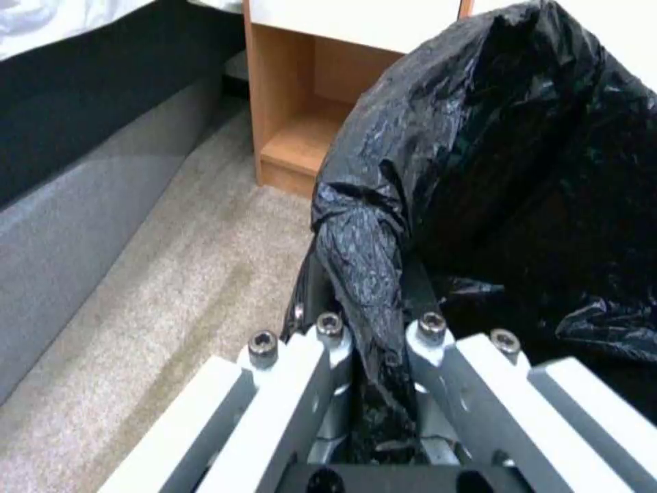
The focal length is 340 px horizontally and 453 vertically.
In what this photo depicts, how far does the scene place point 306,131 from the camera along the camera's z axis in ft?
2.703

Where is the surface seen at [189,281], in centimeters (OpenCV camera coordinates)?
(-24.9, 5.0, 59.6)

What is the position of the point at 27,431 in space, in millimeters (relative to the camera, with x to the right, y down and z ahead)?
(-388, 181, 427)

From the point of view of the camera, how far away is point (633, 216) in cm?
18.2

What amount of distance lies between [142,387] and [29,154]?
270 mm

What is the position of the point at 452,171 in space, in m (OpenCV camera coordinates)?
(0.057, -0.025, 0.155)

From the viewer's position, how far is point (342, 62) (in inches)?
35.78

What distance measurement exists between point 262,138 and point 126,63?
29.2cm

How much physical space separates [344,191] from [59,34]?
449mm

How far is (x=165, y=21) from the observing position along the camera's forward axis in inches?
21.55

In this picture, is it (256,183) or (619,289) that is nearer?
(619,289)

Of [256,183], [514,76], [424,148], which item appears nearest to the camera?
[424,148]

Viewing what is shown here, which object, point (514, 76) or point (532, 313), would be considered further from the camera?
point (532, 313)

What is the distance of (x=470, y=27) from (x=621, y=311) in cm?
16.3

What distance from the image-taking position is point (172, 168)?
771mm

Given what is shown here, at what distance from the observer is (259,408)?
0.073 meters

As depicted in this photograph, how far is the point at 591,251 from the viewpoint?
0.195m

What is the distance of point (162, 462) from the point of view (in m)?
0.064

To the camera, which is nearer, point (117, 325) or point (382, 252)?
point (382, 252)

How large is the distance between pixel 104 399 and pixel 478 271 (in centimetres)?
49.6

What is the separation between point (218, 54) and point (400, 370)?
0.758 m

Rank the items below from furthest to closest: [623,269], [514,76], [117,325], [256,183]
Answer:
[256,183], [117,325], [623,269], [514,76]

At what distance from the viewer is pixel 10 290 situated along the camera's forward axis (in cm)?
42.9
